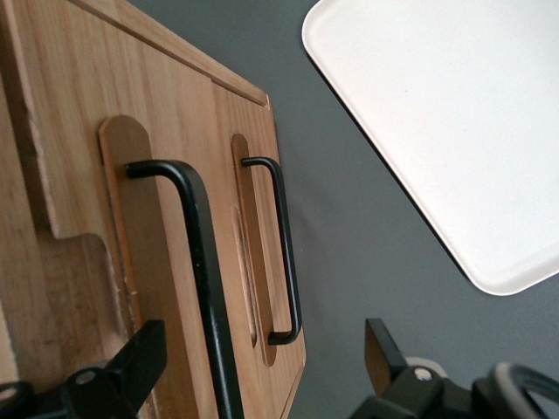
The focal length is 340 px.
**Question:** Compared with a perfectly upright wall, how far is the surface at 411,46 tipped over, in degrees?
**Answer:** Approximately 89°

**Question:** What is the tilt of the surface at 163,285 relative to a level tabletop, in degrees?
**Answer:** Approximately 90°

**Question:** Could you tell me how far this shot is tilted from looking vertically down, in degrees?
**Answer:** Approximately 18°

